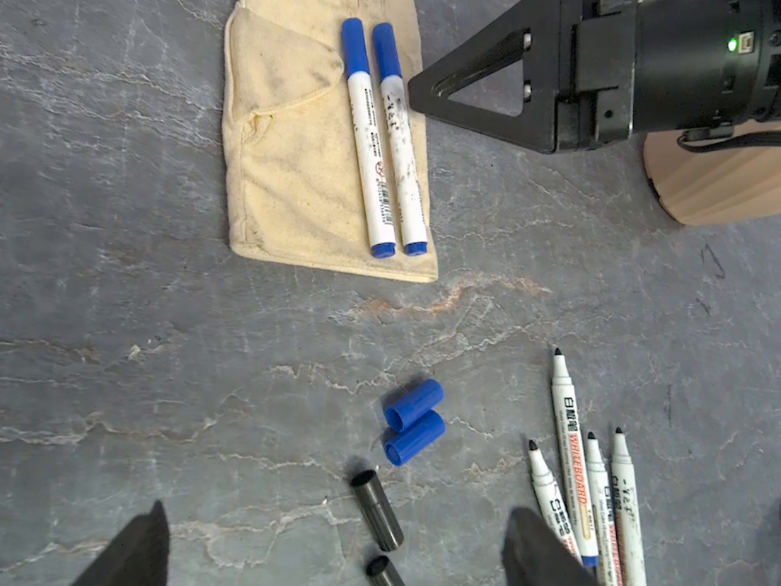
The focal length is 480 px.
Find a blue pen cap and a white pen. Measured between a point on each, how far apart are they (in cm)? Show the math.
Blue pen cap: at (431, 428), depth ≈ 25.6 cm
White pen: at (624, 475), depth ≈ 33.4 cm
Gap across the image ≈ 16.2 cm
Depth gap = 33.4 − 25.6 = 7.8 cm
Total distance = √(gap across the image² + depth gap²) = √(16.2² + 7.8²) = 18.0 cm
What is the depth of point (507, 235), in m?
0.345
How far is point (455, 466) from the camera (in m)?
0.274
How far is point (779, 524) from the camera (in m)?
0.451
